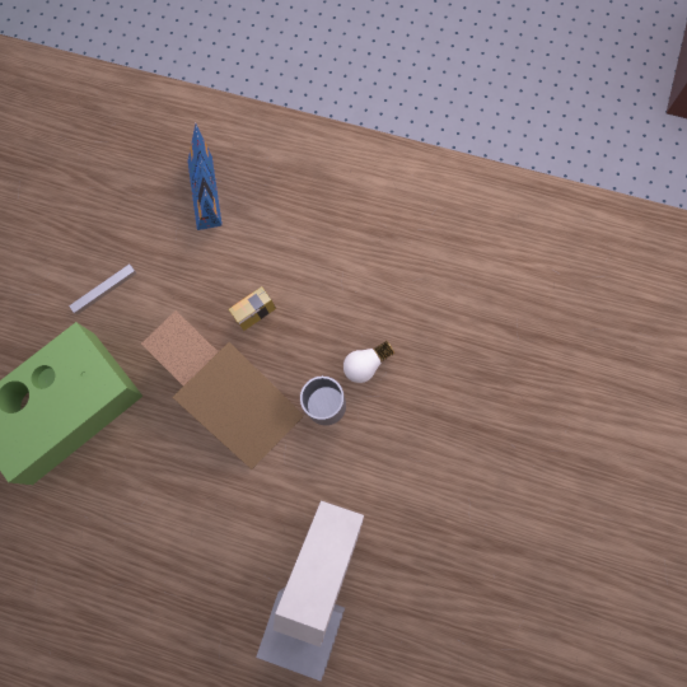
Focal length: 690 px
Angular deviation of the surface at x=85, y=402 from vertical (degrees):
90 deg
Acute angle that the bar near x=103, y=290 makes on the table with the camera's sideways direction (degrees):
37 deg
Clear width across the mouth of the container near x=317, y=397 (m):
0.057m
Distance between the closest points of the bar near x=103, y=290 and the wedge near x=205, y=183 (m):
0.119m
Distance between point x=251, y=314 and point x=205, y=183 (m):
0.211m
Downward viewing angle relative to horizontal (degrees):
75 deg
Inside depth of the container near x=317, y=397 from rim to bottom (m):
0.068m
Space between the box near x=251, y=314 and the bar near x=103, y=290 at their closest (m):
0.180m
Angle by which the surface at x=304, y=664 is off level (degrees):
0 deg
